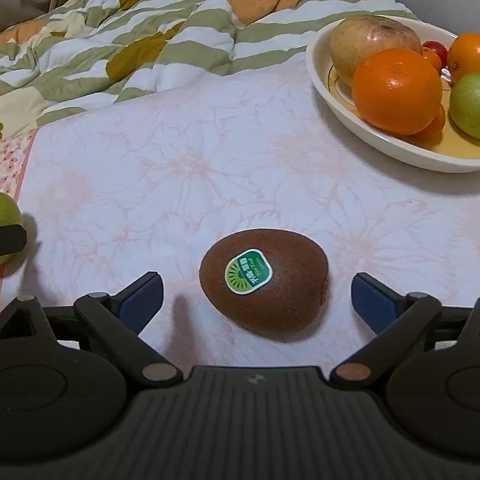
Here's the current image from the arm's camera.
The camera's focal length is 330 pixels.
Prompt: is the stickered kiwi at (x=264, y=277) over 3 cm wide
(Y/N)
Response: Y

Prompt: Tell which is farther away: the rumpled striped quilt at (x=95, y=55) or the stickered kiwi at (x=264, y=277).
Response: The rumpled striped quilt, by depth.

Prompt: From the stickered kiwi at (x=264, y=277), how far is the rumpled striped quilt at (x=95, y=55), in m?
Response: I get 0.731 m.

